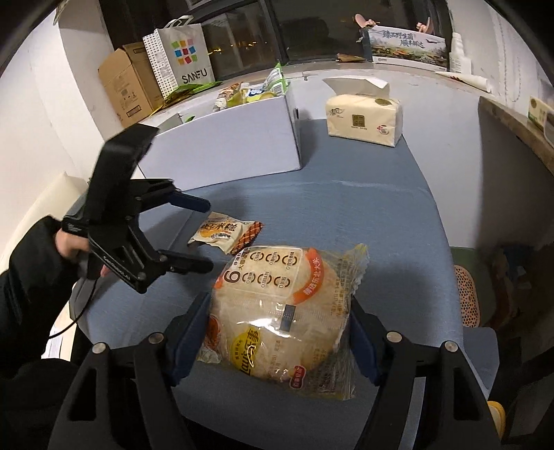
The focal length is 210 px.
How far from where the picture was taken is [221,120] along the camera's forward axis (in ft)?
0.83

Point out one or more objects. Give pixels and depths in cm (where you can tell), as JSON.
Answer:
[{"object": "tissue pack", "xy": [364, 119], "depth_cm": 29.7}, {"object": "paper bag", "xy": [184, 59]}, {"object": "white box", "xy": [225, 145], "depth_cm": 28.5}, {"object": "blue table", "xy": [381, 215], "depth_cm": 21.6}, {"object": "round clear-wrapped rice cake pack", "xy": [280, 312]}]

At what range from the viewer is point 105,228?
14.4 cm

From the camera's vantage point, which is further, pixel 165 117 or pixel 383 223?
pixel 165 117

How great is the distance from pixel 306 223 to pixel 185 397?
0.705 feet

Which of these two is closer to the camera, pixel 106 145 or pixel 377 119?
pixel 106 145

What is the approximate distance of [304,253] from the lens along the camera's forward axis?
115 mm

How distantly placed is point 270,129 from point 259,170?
0.07 meters

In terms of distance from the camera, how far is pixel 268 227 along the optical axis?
0.24 metres

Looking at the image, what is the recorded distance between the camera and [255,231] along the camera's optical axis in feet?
0.78

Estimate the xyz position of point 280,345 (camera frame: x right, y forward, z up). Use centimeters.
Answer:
(0.3, 8.7, -4.7)

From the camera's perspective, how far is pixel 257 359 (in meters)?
0.09

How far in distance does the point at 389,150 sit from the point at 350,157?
0.08m

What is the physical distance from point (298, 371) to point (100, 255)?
173 mm

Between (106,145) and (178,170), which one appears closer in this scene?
(106,145)

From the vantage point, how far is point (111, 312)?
214 mm

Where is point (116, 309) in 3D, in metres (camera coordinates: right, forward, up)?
(-0.209, 0.215, -0.093)

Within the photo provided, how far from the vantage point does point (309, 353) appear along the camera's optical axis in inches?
3.34
